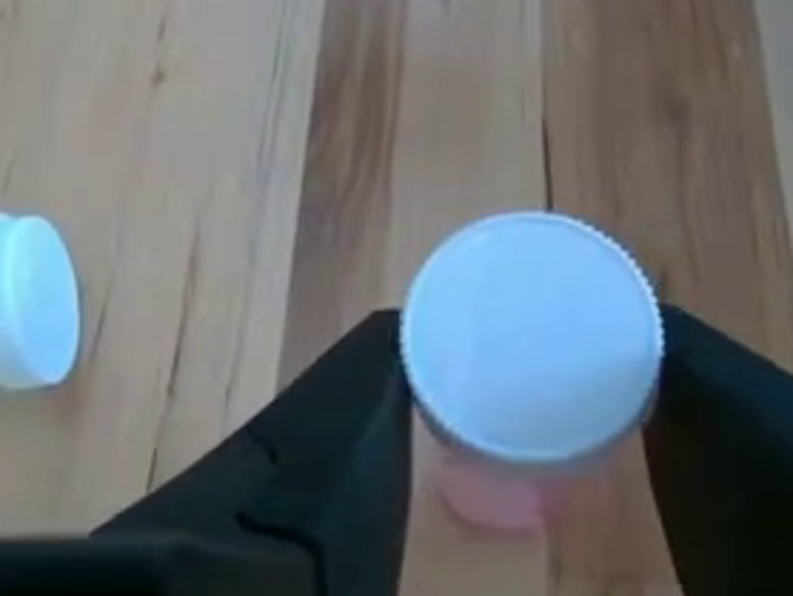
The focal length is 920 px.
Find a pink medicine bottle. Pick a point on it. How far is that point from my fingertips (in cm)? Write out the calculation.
Where the fingertips would meet: at (540, 344), depth ≈ 10.9 cm
Pink medicine bottle: at (523, 357), depth ≈ 9.1 cm
Ahead = object depth - fingertip depth = 9.1 - 10.9 = -1.8 cm
Right of the fingertips ≈ -0.3 cm
Down from the fingertips ≈ -0.2 cm
Straight-line distance = √(ahead² + right² + down²) = √((-1.8)² + (-0.3)² + (-0.2)²) = 1.8 cm
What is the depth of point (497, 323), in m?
0.092
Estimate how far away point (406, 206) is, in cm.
16.7
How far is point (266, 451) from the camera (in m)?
0.070
